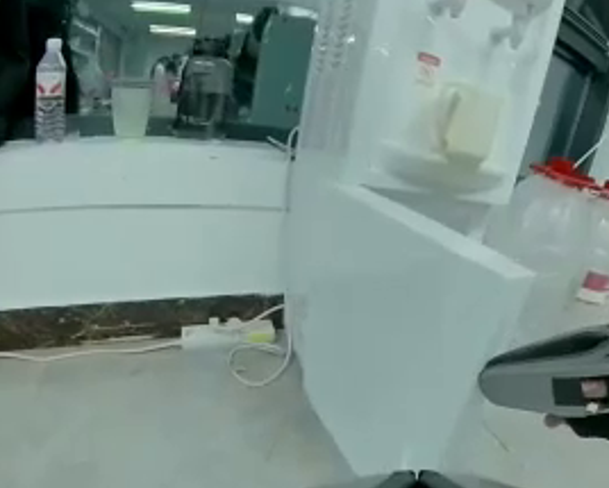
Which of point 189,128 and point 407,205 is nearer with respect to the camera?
point 407,205

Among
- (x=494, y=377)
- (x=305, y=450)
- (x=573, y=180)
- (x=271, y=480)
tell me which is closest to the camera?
(x=494, y=377)

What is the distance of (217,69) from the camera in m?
0.76

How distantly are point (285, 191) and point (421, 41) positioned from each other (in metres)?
0.39

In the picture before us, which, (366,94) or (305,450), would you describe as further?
(305,450)

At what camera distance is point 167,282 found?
719mm

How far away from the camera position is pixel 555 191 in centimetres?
65.3

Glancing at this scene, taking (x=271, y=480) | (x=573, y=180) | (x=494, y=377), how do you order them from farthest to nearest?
(x=573, y=180) → (x=271, y=480) → (x=494, y=377)

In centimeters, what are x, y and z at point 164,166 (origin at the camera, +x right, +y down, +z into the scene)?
(-26.1, -14.4, 65.8)

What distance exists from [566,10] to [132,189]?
59.27 inches

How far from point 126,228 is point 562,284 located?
982mm

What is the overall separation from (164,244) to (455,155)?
1.819ft

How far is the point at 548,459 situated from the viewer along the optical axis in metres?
0.42

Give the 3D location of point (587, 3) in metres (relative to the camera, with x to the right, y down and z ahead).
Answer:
(1.205, -1.223, 1.122)

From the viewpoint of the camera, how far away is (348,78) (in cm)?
43.1

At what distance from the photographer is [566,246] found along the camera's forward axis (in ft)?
2.14

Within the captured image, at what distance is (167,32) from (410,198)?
2.940 feet

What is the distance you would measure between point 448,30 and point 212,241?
0.56 meters

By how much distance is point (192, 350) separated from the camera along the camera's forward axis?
0.72 meters

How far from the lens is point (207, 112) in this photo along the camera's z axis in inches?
30.68

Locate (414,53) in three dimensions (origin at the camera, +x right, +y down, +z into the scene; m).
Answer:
(0.131, -0.257, 0.419)

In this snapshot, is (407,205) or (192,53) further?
(192,53)

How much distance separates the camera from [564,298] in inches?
28.23
